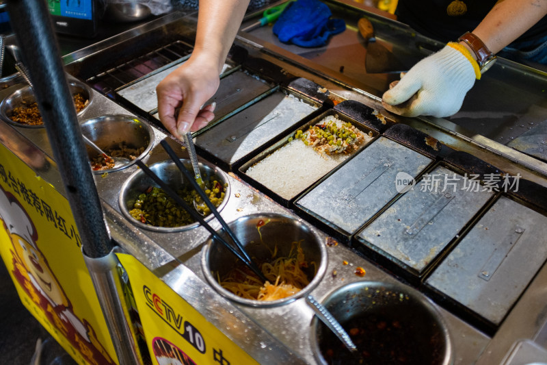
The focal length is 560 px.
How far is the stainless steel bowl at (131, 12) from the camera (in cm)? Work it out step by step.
Edges: (104, 14), (152, 14)
True size: about 9.0 cm
Size in the image = 152 - 104 = 48 px
Depth = focal length * true size / size in the image = 560 * 9.0 / 48 = 105.0 cm
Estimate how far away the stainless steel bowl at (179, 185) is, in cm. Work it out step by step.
Edges: (118, 195), (230, 195)
True size: about 14.4 cm
Size in the image = 230 - 118 = 112 px
Depth = focal length * true size / size in the image = 560 * 14.4 / 112 = 72.0 cm
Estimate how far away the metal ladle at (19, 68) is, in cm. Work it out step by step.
Edges: (10, 44), (31, 87)
True size: about 8.0 cm
Size in the image = sqrt((31 - 10)^2 + (87 - 44)^2) = 48 px
Depth = focal length * true size / size in the image = 560 * 8.0 / 48 = 93.3 cm
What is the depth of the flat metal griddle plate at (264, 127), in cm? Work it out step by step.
Edges: (208, 152), (303, 98)
True size: about 15.9 cm
Size in the image = sqrt((303 - 208)^2 + (152 - 98)^2) = 109 px
Depth = focal length * true size / size in the image = 560 * 15.9 / 109 = 81.7 cm
